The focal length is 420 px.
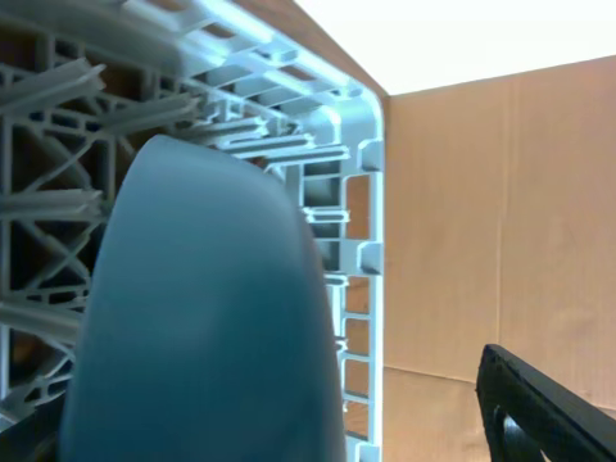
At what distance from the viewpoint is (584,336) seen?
0.465m

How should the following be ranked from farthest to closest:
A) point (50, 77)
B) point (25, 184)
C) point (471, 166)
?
1. point (471, 166)
2. point (25, 184)
3. point (50, 77)

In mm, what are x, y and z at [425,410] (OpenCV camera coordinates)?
(159, 241, 556)

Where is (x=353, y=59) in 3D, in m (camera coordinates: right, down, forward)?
(0.062, -0.232, 0.559)

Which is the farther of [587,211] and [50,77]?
[587,211]

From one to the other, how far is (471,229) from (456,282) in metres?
0.076

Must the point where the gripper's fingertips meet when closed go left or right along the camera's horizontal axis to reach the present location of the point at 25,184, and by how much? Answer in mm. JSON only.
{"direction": "left", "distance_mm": 151}

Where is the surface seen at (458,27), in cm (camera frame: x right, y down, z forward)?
(17.5, -23.6, 47.5)

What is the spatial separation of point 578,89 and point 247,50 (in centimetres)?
44.9

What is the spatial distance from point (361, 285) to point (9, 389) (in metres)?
0.277

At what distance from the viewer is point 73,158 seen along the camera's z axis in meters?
0.237

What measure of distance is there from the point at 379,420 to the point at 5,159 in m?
0.353

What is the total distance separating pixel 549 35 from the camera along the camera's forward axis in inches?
18.56

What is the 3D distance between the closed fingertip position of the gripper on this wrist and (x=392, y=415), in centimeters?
54.8

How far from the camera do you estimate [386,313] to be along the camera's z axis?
0.607m

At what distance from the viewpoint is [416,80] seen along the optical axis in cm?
60.2

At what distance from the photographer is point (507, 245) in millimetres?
527

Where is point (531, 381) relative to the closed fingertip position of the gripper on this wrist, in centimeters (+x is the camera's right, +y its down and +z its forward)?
(3.7, -0.8, -2.3)

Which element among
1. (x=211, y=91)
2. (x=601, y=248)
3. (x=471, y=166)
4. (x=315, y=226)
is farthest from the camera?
(x=471, y=166)

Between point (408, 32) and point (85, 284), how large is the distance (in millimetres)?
441

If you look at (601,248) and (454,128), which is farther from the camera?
(454,128)

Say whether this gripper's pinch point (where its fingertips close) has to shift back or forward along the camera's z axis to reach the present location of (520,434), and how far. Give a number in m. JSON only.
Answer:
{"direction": "back", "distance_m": 0.017}

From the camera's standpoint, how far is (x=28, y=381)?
223 mm

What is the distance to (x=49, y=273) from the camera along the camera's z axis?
229 millimetres

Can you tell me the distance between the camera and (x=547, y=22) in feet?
1.485

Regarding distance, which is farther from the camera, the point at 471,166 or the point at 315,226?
the point at 471,166
